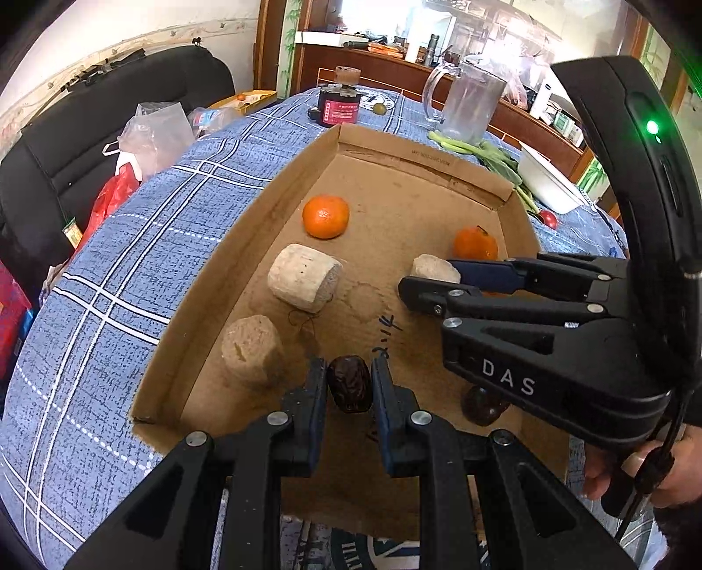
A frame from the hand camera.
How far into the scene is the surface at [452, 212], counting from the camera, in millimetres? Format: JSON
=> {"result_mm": 239}
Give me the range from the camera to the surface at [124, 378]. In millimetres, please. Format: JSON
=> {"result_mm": 106}
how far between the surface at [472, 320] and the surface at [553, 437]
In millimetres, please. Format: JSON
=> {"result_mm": 104}
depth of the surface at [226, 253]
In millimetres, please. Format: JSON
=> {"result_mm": 131}
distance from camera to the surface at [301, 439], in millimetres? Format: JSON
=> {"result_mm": 71}
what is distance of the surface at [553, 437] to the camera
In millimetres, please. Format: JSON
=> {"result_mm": 104}
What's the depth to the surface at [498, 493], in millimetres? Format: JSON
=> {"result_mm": 48}
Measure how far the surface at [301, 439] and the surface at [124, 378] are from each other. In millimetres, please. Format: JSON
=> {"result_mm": 117}
